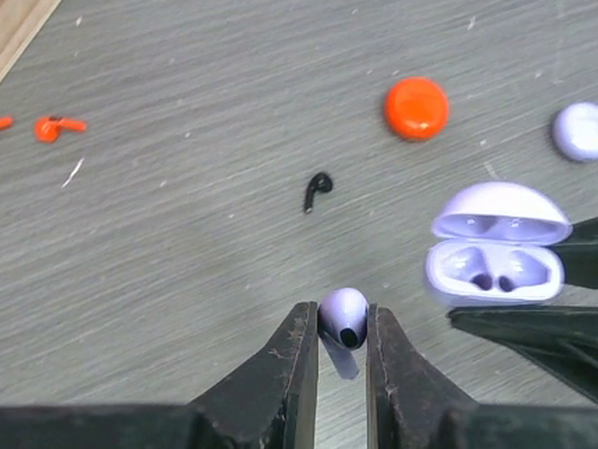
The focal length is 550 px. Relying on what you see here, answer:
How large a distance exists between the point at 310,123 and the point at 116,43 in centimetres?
15.8

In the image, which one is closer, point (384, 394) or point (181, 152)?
point (384, 394)

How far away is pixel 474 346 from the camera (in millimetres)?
380

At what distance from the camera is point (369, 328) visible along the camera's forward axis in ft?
0.427

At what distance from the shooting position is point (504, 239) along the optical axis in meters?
0.190

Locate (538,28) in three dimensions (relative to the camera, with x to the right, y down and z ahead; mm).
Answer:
(211, -173, 471)

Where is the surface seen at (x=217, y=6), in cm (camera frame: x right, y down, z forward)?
(-6.4, -17.3, 44.9)

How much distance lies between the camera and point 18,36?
409 millimetres

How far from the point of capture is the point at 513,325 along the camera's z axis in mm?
188

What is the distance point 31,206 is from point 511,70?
0.387 meters

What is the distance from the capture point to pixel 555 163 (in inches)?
16.99

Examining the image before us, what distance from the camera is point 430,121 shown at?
412 mm

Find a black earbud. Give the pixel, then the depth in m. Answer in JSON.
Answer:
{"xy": [316, 189], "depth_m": 0.402}

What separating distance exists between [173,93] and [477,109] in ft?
0.787

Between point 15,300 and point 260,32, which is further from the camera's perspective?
point 260,32

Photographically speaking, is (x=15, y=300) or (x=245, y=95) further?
(x=245, y=95)

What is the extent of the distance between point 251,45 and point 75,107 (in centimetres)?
13.9

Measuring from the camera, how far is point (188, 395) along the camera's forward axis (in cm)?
35.6
